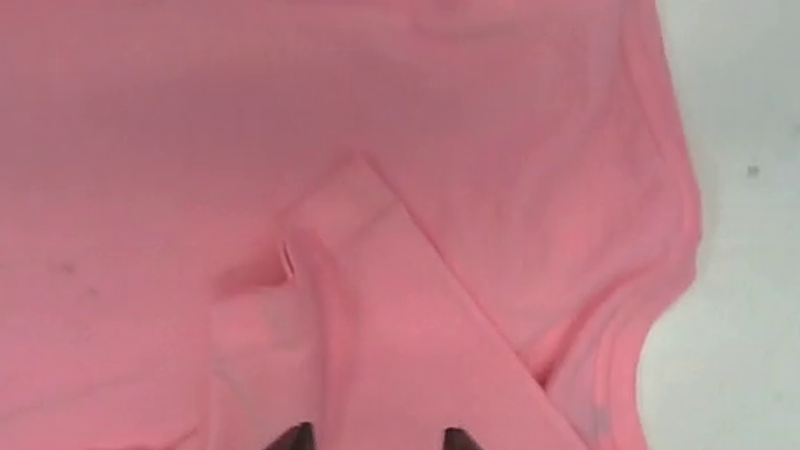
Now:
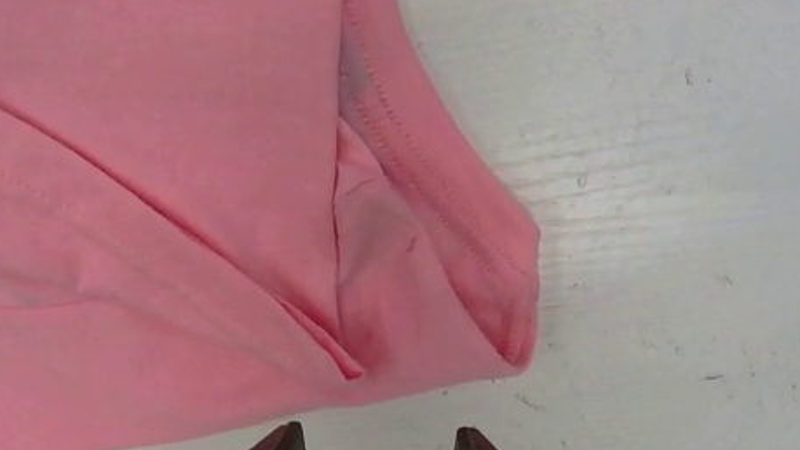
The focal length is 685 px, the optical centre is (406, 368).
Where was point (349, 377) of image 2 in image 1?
out of view
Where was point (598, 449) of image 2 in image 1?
out of view
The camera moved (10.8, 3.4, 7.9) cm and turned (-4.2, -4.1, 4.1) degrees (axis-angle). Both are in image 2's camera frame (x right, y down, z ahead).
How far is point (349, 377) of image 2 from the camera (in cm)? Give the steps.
In image 1: out of view, so can't triangulate
Estimated depth ≈ 24.6 cm
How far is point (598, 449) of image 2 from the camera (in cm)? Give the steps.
In image 1: out of view, so can't triangulate
Estimated depth ≈ 25.8 cm
